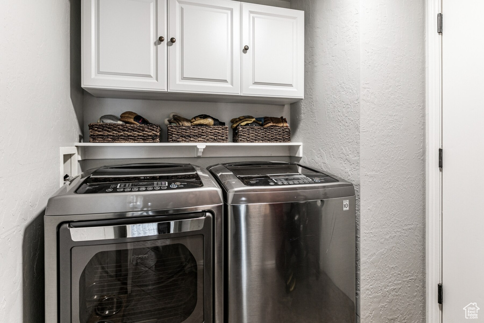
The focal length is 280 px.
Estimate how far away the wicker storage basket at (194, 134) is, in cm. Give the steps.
Edge pixels: (167, 133), (228, 133)
True size ≈ 38.0 cm
Size in pixels = 228 - 167 = 61 px
Depth = focal length * true size / size in pixels = 280 * 38.0 / 61 = 174.4 cm
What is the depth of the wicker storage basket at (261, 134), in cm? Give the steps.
Edge pixels: (232, 134), (290, 134)
True size ≈ 39.0 cm
Size in pixels = 290 - 232 = 58 px
Depth = focal length * true size / size in pixels = 280 * 39.0 / 58 = 188.3 cm
